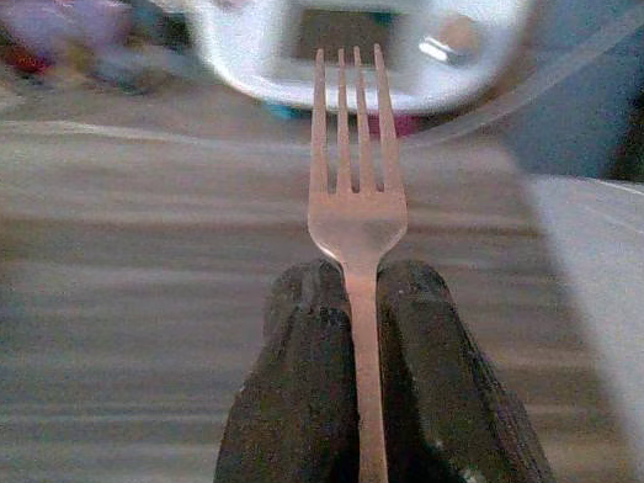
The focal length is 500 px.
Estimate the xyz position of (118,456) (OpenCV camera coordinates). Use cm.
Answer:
(-7.0, 7.4, 16.9)

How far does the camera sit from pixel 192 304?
0.784ft

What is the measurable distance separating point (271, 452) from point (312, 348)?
0.015 m

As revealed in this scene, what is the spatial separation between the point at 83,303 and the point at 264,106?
0.889ft

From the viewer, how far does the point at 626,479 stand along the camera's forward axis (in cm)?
17.1

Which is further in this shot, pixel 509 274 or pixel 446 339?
pixel 509 274

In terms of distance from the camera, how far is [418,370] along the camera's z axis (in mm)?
65

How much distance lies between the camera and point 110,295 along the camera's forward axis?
242mm

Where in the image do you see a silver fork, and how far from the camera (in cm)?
(356, 202), 12.0 cm

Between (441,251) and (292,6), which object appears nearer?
(441,251)

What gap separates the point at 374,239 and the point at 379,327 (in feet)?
0.094

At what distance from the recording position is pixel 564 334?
0.771 feet

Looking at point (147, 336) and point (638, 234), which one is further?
point (638, 234)

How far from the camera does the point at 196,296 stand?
0.245 m

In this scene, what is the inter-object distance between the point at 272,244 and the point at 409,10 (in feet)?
0.784

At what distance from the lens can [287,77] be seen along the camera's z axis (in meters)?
0.413

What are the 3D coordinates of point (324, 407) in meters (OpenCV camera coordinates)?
(0.000, 0.020, 0.061)

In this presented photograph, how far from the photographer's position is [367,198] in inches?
4.77
